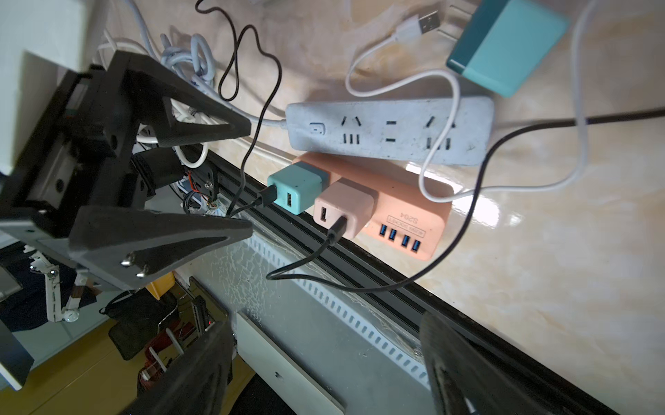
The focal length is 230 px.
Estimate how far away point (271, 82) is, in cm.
26.6
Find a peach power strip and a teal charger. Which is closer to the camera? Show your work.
Peach power strip: at (407, 222), depth ≈ 20.6 cm
Teal charger: at (513, 30), depth ≈ 13.1 cm
Depths: 13.1 < 20.6
Closer to the camera: teal charger
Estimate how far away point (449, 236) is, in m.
0.222
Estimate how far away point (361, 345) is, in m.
0.354
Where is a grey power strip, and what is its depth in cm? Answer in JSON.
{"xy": [393, 130], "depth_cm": 18.6}
